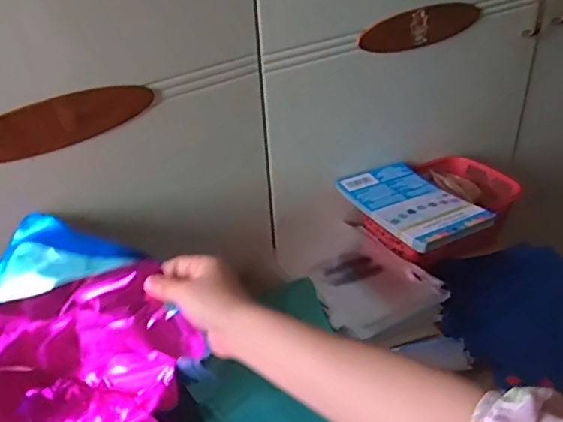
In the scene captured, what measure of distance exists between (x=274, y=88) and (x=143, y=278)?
1.683 feet

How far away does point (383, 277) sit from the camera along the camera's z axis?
30.33 inches

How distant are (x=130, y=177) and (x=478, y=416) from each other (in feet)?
1.56

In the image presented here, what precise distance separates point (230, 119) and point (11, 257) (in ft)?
0.93

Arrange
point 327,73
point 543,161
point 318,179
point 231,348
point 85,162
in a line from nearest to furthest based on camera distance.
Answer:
point 231,348 → point 85,162 → point 318,179 → point 327,73 → point 543,161

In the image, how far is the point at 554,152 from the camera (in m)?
1.39

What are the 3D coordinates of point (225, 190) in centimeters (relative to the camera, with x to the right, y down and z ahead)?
(-7.0, -2.6, 72.6)

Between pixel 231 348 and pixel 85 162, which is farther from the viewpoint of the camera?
pixel 85 162

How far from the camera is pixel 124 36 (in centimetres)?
73.4

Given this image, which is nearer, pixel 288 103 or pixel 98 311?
pixel 98 311

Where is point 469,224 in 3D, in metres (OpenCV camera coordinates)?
(0.231, 0.016, 0.711)

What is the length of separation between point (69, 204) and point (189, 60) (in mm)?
233

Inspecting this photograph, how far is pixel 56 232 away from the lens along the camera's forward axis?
1.889 ft

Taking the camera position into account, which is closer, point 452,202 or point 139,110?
point 139,110

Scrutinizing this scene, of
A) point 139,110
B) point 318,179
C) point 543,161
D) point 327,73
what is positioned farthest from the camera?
point 543,161

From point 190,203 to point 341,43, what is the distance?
27.3 cm

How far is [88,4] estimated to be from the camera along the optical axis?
0.72 meters

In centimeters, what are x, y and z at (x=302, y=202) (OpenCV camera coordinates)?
(3.2, -1.3, 87.7)

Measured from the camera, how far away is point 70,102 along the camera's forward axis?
546 millimetres

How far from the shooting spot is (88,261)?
0.56 m

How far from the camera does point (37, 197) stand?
0.68 m

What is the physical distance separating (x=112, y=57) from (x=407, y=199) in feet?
1.42

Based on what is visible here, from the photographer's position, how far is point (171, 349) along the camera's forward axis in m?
0.54
